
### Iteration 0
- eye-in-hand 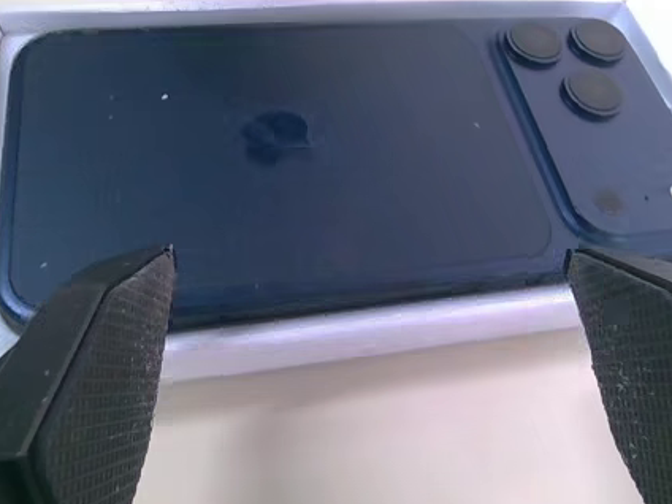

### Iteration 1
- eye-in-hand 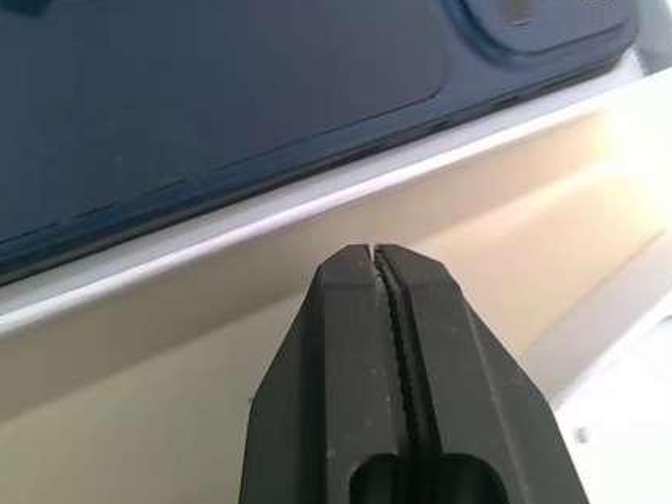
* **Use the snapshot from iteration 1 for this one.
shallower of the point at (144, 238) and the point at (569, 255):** point at (144, 238)
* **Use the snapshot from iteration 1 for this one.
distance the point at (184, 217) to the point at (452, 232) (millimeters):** 59
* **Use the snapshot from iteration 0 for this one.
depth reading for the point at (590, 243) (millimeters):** 139
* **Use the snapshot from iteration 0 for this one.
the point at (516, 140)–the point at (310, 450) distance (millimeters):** 89
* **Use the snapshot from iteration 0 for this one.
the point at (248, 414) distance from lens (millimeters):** 132
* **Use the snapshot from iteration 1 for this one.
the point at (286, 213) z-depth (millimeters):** 99
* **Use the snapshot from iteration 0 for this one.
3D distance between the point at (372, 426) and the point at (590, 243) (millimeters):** 62
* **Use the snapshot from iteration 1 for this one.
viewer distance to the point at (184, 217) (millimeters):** 91
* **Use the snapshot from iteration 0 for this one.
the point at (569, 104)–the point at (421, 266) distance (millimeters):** 69
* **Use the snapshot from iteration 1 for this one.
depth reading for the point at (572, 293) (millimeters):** 139
